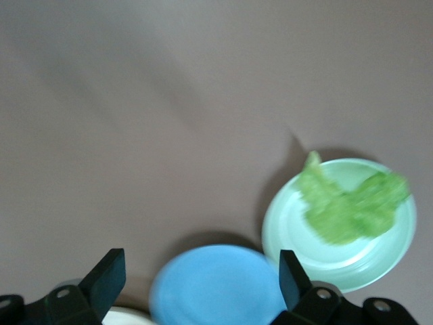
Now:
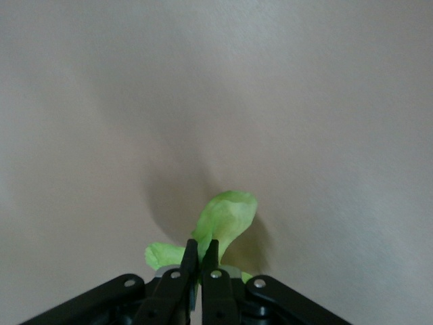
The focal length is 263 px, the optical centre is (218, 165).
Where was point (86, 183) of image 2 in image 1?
out of view
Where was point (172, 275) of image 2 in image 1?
on the gripper
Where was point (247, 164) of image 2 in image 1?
[105, 32]
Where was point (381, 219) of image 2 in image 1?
[203, 57]
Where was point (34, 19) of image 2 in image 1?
out of view
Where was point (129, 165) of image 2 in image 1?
[17, 50]
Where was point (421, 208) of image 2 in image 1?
[225, 44]
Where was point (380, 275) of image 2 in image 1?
[214, 101]
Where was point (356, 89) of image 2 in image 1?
out of view
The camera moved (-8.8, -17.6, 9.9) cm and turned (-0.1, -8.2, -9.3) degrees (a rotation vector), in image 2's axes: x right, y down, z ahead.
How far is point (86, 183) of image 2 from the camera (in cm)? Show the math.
Same point in image 1: out of view, so can't triangulate
Depth by eye ≈ 26.5 cm
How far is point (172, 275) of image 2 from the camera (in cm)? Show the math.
Same point in image 1: it moves with the camera, so can't triangulate
Depth by eye ≈ 11.9 cm
